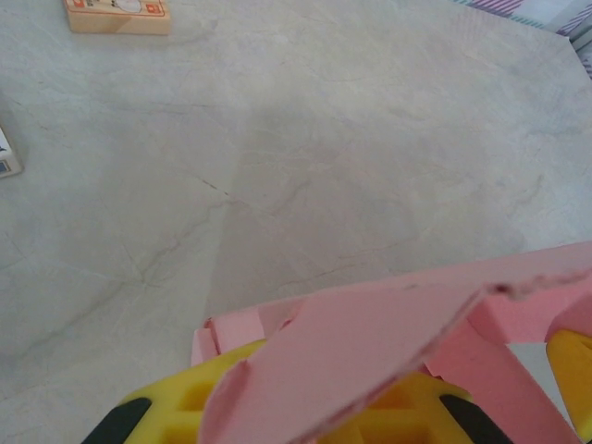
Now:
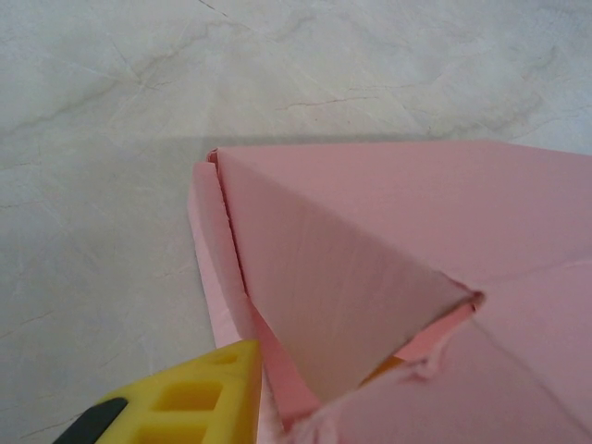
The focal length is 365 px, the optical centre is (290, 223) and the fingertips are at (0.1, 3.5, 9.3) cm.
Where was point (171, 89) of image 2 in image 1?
[171, 284]
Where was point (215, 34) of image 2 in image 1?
[215, 217]
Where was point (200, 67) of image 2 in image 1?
[199, 255]
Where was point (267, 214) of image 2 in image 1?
out of view
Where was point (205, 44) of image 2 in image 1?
[206, 230]
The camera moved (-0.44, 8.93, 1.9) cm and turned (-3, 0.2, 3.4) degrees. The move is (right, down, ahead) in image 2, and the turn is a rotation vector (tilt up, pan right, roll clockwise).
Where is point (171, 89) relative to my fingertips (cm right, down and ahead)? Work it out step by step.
In image 1: (171, 284)
Lens distortion: small
With the camera's turn undone = (171, 284) rotated by (3, -0.2, -3.4) degrees = (174, 271)
Parallax in y = 271 − 89 = 182 px
Pixels from centre = 271 − 223 = 48 px
Depth = (focal length × move down − pixels from centre × move ahead) ÷ parallax = (365 × 8.93 − 48 × 1.9) ÷ 182 = (3259.45 − 91.2) ÷ 182 = 3168.25 ÷ 182 = 17.4 cm
Right of the camera = (x − centre x) × depth ÷ focal length = (171 − 290) × 17.4 ÷ 365 = -5.7 cm
Down from the camera = (y − centre y) × depth ÷ focal length = (89 − 223) × 17.4 ÷ 365 = -6.4 cm
Offset = (right, down, depth) − fingertips = (-5.7, -6.4, 17.4) − (0.1, 3.5, 9.3) = (-5.8, -9.9, 8.1) cm
Would closing now pinch that exact spot? no
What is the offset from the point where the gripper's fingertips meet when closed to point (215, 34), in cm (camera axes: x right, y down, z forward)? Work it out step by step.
In image 1: (215, 217)
Lens distortion: small
With the camera's turn undone = (215, 217) rotated by (3, -0.2, -3.4) degrees = (213, 202)
Parallax in y = 202 − 34 = 168 px
Pixels from centre = 202 − 223 = -21 px
Depth = (focal length × move down − pixels from centre × move ahead) ÷ parallax = (365 × 8.93 − (-21) × 1.9) ÷ 168 = (3259.45 − (-39.9)) ÷ 168 = 3299.35 ÷ 168 = 19.6 cm
Right of the camera = (x − centre x) × depth ÷ focal length = (215 − 290) × 19.6 ÷ 365 = -4.0 cm
Down from the camera = (y − centre y) × depth ÷ focal length = (34 − 223) × 19.6 ÷ 365 = -10.1 cm
Offset = (right, down, depth) − fingertips = (-4.0, -10.1, 19.6) − (0.1, 3.5, 9.3) = (-4.1, -13.6, 10.3) cm
Would closing now pinch that exact spot? no
